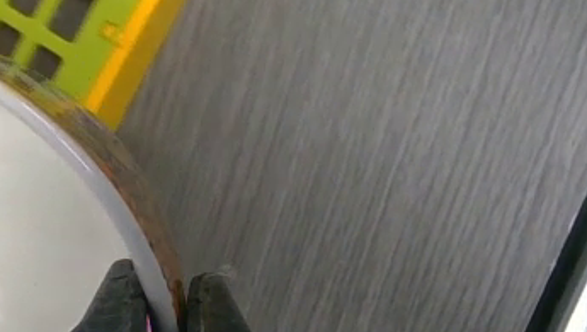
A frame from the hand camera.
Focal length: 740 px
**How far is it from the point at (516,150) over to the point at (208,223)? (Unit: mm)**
97

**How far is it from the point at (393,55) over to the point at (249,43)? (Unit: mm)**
45

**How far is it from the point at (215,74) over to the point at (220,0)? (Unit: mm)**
23

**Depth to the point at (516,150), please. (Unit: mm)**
234

